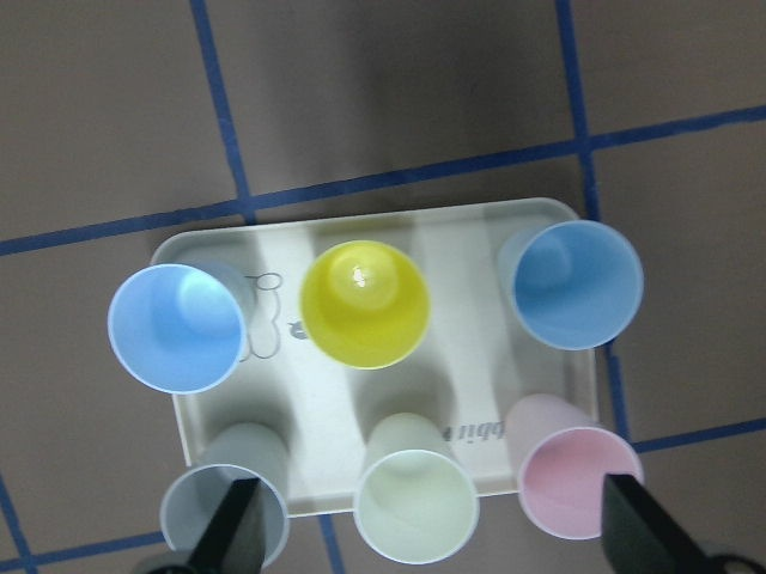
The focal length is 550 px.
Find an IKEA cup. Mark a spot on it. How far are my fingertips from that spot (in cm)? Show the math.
Where the fingertips would meet: at (429, 487), depth ≈ 16.0 cm
IKEA cup: at (563, 455), depth ≈ 33.5 cm
Ahead = object depth - fingertip depth = 33.5 - 16.0 = 17.5 cm
Right of the fingertips ≈ 9.4 cm
Down from the fingertips ≈ 4.4 cm
Total distance = √(ahead² + right² + down²) = √(17.5² + 9.4² + 4.4²) = 20.3 cm
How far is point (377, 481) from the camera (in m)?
0.350
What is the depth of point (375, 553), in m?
0.377
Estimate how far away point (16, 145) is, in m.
0.334
